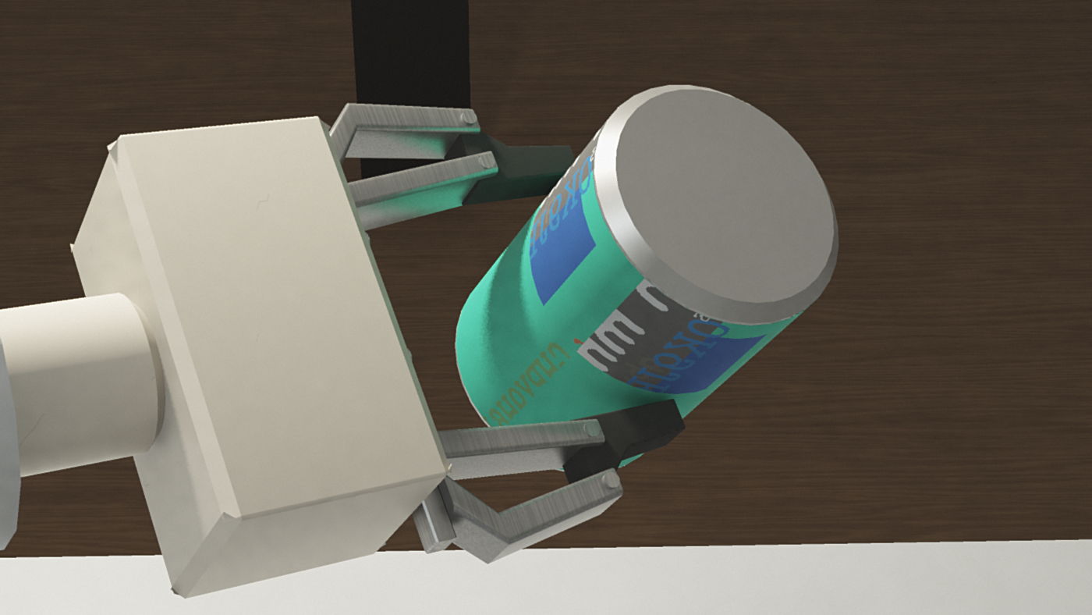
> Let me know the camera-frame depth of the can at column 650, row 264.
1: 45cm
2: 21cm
1: 45cm
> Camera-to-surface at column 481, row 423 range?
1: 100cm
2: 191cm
2: 191cm
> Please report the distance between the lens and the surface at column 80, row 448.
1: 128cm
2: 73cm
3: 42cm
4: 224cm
3: 42cm
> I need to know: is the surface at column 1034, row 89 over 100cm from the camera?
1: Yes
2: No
1: Yes
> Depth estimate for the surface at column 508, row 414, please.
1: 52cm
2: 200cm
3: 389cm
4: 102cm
1: 52cm
